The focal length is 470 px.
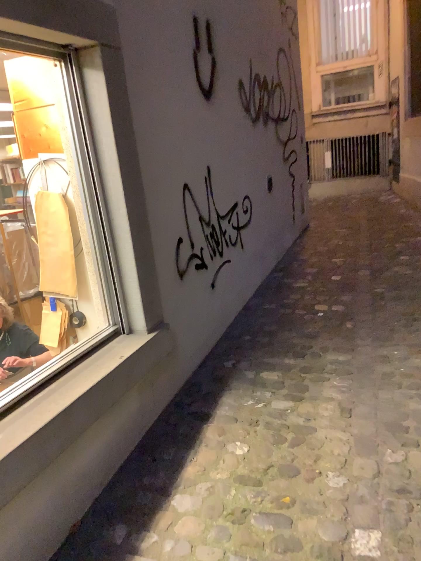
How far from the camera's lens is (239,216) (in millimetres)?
3158

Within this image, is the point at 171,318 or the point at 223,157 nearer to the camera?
the point at 171,318

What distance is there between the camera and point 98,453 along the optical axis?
1.72 m

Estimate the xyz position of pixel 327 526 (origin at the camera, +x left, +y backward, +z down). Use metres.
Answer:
(-0.37, -1.47, 0.80)

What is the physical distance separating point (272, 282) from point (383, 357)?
1.30 metres

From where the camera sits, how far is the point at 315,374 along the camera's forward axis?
2283mm

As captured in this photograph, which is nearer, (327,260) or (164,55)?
(164,55)

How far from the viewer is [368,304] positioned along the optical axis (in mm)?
2953

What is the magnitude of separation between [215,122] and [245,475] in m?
1.96

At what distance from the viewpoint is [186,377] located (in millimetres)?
2395

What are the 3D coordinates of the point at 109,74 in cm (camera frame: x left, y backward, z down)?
(38, -178, -76)

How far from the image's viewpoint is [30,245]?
161 cm

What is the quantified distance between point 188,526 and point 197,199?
1.62m

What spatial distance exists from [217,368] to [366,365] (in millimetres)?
749

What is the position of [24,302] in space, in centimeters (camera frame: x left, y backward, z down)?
(63, -158, 10)

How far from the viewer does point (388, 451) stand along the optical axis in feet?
5.69

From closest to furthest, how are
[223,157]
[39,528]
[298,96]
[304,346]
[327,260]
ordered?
[39,528] → [304,346] → [223,157] → [327,260] → [298,96]

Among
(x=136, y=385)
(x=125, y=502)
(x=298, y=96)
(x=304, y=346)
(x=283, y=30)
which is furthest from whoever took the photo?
(x=298, y=96)

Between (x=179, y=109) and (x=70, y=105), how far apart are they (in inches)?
27.3

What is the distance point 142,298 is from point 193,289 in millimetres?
524

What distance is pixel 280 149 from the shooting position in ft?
13.7

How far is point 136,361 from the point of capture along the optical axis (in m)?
1.87

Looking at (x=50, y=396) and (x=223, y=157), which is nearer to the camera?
(x=50, y=396)
